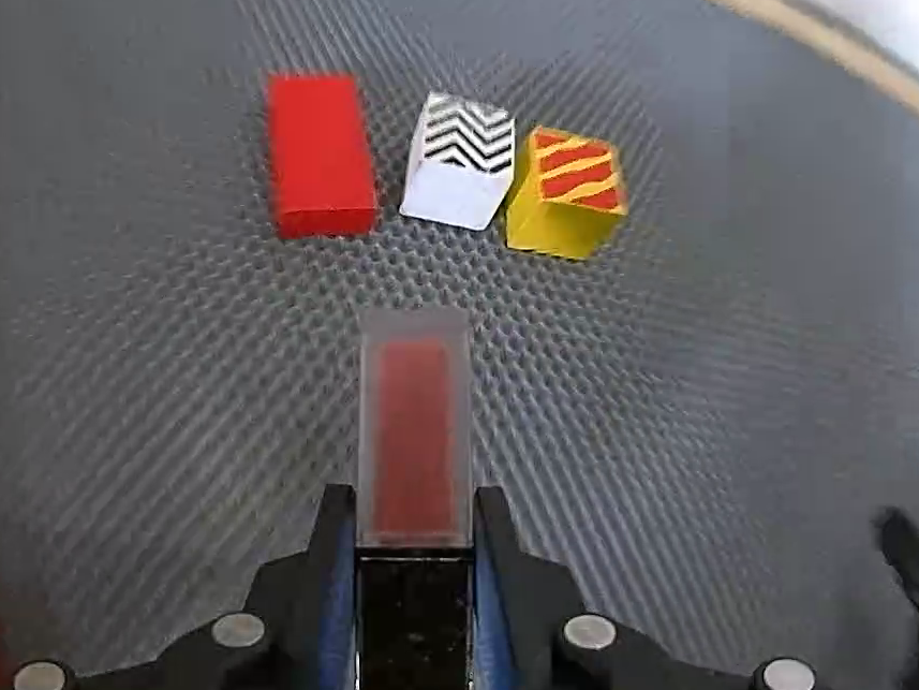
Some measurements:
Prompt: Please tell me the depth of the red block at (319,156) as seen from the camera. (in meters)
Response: 0.19 meters

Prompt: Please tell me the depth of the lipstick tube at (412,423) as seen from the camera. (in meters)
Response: 0.11 meters

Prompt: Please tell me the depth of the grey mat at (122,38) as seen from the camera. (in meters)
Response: 0.22 meters

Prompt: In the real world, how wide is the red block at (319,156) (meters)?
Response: 0.03 meters

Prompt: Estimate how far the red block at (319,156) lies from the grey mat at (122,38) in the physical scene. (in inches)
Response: 4 inches

